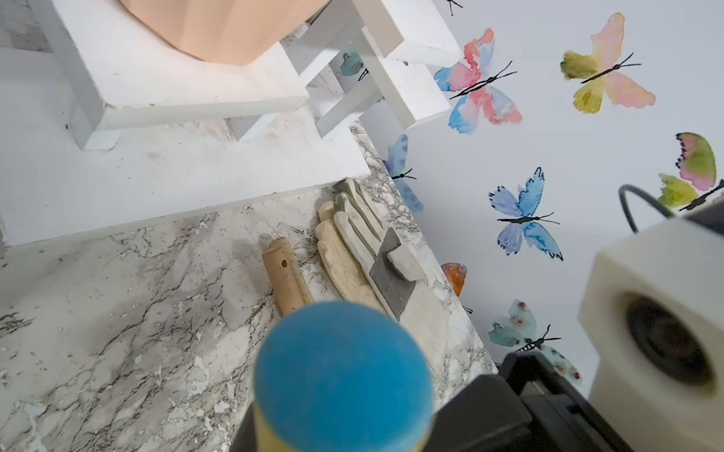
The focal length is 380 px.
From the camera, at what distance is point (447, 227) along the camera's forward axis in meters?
0.778

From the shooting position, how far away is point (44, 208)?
232mm

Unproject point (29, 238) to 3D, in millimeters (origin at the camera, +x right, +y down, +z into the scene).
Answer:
(-215, 8, 218)

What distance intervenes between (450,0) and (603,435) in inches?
26.80

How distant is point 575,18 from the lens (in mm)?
596

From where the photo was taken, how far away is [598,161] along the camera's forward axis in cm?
64.1

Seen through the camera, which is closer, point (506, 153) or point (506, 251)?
point (506, 153)

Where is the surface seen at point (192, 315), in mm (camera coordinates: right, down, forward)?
(-143, 71, 304)

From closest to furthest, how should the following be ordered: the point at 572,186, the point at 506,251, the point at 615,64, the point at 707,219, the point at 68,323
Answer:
the point at 707,219 < the point at 68,323 < the point at 615,64 < the point at 572,186 < the point at 506,251

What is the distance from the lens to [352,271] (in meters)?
0.489

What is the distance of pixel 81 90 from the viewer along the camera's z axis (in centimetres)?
14.2

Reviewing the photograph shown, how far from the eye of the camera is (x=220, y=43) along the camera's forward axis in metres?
0.180

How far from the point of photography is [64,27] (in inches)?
5.41

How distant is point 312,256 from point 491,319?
47.8 centimetres

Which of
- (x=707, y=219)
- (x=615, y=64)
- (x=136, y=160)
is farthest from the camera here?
(x=615, y=64)

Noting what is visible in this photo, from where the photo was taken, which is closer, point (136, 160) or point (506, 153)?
point (136, 160)

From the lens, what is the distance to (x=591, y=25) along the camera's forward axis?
1.937 ft

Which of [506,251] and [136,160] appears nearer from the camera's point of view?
[136,160]

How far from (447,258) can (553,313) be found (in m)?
0.198

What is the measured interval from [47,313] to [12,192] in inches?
3.08

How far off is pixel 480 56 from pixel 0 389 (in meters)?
0.713

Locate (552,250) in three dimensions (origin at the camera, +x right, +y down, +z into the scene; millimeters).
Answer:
(320, 37, 710)

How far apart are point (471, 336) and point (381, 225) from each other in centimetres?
26.3
